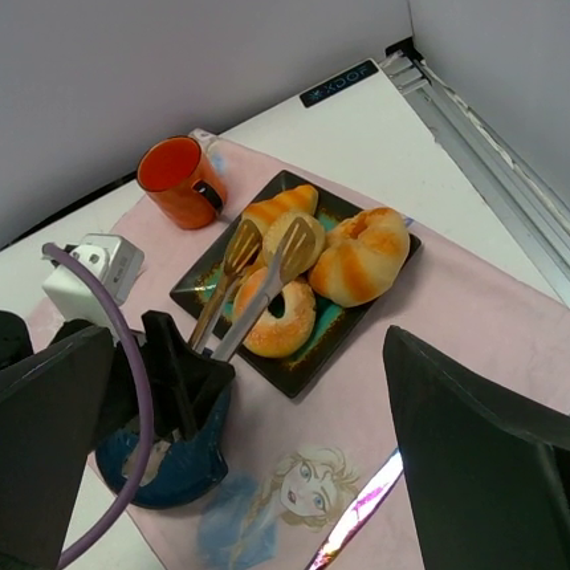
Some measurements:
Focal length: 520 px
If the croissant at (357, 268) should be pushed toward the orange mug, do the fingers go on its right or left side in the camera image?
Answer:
right
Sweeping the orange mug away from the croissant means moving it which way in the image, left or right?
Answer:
left
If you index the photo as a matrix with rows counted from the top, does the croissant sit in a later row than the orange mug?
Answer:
yes
